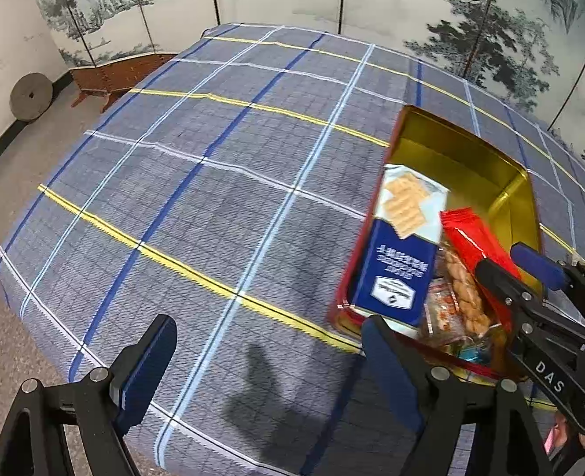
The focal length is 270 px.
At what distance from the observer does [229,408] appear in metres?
0.16

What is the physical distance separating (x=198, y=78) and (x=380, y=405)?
0.47 metres

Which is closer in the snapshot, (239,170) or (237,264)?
(237,264)

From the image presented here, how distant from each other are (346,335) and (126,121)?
0.38m

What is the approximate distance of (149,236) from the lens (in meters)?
0.22

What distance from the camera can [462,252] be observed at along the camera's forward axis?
0.17 meters

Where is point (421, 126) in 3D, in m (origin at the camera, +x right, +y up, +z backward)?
(0.148, 0.125, -0.264)

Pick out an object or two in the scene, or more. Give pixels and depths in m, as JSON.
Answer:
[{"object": "red snack packet", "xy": [477, 240], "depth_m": 0.167}]

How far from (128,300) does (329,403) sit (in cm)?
17.7

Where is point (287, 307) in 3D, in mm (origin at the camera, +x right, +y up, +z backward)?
(-3, -51, -195)

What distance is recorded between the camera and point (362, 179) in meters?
0.26

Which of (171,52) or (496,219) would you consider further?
(171,52)

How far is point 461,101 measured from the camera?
0.36 metres

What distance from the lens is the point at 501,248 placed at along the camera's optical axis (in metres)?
0.17

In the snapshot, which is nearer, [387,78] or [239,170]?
[239,170]

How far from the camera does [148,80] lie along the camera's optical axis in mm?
358

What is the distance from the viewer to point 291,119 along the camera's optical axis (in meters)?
0.30

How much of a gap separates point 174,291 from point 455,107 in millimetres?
470
